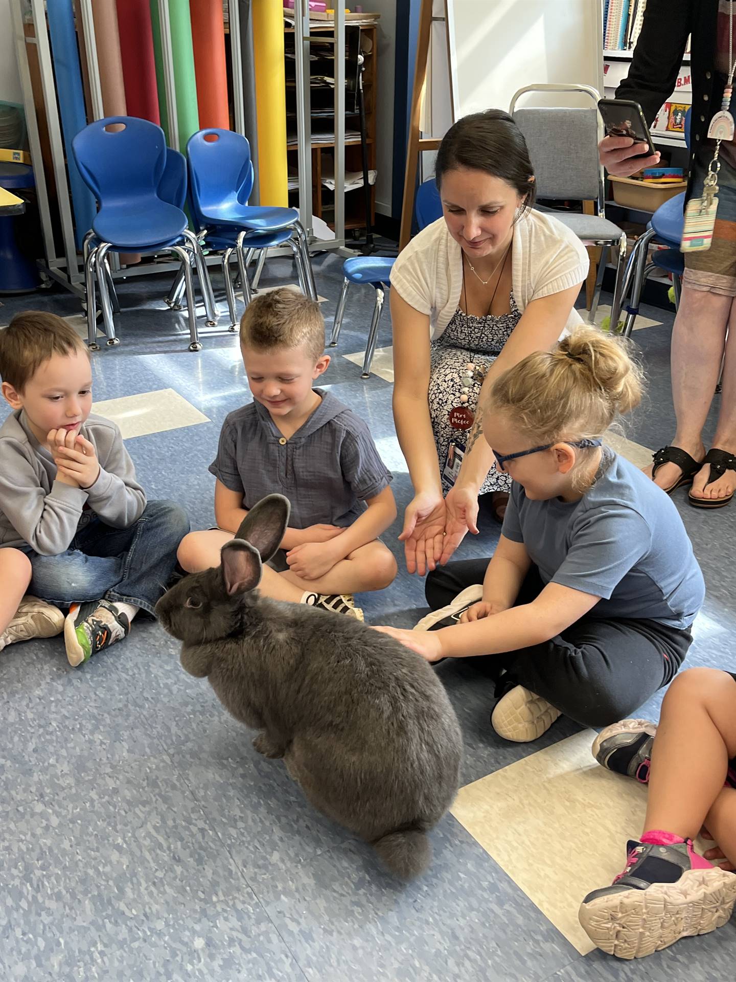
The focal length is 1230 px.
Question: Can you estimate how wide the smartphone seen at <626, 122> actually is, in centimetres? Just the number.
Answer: 7.4

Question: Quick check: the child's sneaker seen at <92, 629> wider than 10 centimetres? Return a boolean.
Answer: False

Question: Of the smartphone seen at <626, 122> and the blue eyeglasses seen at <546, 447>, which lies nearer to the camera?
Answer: blue eyeglasses

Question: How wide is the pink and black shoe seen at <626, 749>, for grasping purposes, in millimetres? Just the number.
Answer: 79

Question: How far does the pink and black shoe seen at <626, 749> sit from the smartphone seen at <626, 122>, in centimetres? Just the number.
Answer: 117.2

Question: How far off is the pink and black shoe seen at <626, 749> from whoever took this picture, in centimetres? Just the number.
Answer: 167.3

